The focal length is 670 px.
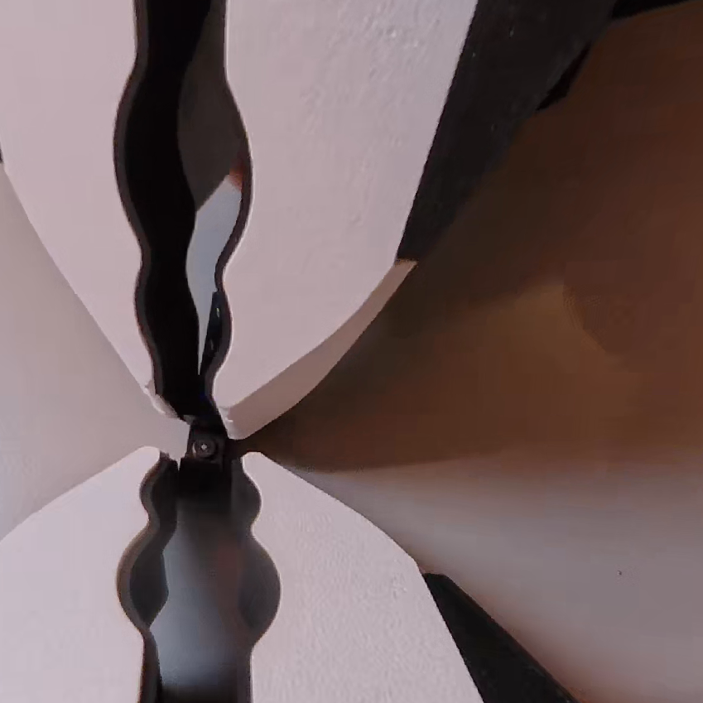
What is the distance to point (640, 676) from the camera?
13.6cm

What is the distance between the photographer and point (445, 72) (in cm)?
8.5

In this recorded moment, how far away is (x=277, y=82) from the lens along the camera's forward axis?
0.088 meters

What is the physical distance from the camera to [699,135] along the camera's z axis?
0.194 metres

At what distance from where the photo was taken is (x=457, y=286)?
0.170 metres

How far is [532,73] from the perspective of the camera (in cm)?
8.4

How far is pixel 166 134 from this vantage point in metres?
0.108

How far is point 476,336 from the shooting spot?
0.165 meters

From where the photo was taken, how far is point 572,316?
17.0 centimetres
